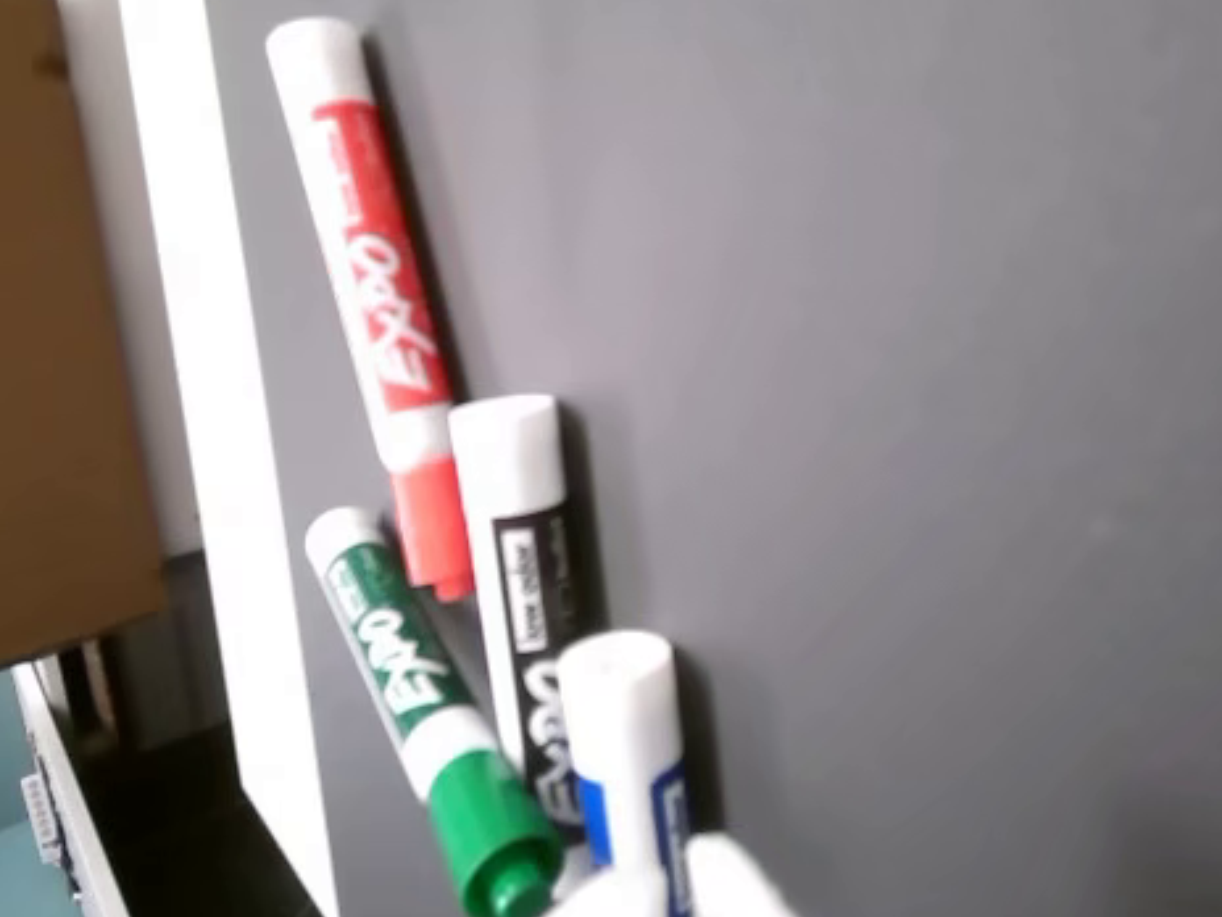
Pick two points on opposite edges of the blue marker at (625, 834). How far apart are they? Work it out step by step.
Actual span ≈ 1.7 cm
Edge pixels: (589, 839), (689, 828)
Apparent span = √((689 - 589)² + (839 - 828)²) = 101 px
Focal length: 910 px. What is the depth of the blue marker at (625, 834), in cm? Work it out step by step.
Distance from the camera = focal length · actual span / apparent span = 910 · 1.7 / 101 = 15.3 cm
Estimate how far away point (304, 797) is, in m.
0.384
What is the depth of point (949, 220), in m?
0.100
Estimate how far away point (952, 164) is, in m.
0.098
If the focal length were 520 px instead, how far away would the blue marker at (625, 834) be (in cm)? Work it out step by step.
Distance from the camera = focal length · actual span / apparent span = 520 · 1.7 / 101 = 8.8 cm
